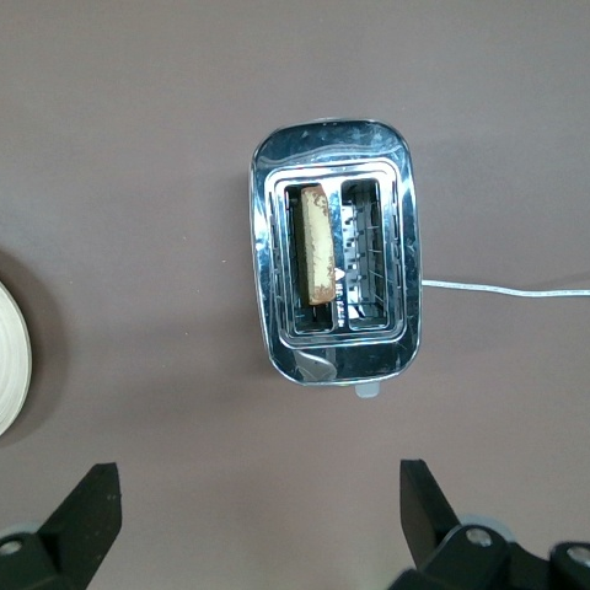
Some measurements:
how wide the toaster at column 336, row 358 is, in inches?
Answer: 6.1 in.
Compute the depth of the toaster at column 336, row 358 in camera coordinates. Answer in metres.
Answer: 0.452 m.
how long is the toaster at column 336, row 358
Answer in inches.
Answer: 9.6 in.
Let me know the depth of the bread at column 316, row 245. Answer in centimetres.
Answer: 40.4 cm.
